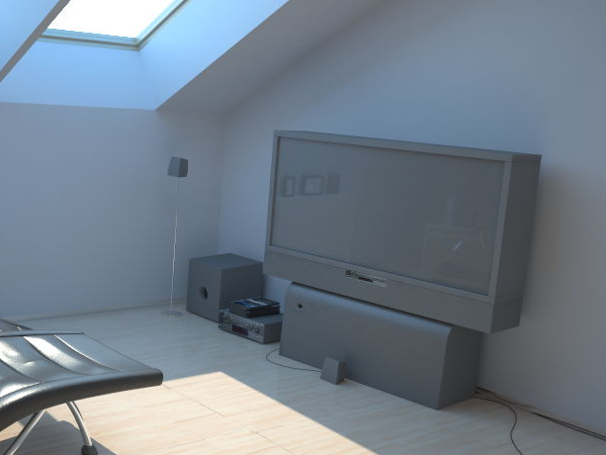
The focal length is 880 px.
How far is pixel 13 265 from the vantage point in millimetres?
5853

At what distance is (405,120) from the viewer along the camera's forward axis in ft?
18.5

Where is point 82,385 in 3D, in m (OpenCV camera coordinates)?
(-0.70, 0.50, 2.73)

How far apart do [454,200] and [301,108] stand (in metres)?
1.81

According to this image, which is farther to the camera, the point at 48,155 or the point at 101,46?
the point at 101,46

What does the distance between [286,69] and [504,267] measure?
2.44m

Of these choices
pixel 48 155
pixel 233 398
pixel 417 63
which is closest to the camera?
pixel 233 398

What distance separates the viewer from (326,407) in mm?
4820

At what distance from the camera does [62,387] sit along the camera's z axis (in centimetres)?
268

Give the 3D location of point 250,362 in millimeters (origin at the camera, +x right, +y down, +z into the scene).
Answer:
(-331, 851, 5499)

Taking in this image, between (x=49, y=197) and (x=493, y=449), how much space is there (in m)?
3.37

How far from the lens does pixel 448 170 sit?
192 inches

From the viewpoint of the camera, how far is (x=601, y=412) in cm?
476

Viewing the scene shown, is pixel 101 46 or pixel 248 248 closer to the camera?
pixel 101 46

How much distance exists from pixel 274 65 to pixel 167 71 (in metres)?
0.77

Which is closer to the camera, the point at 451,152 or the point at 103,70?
the point at 451,152

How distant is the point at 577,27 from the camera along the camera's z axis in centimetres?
479

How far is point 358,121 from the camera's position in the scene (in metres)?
5.93

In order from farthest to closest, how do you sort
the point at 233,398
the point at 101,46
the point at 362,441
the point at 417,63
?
the point at 101,46 > the point at 417,63 > the point at 233,398 > the point at 362,441

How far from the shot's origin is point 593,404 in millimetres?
4789

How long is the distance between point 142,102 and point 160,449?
3.13 m

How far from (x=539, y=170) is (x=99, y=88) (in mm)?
3104

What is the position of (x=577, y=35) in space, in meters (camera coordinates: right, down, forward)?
(1.43, -1.01, 4.79)
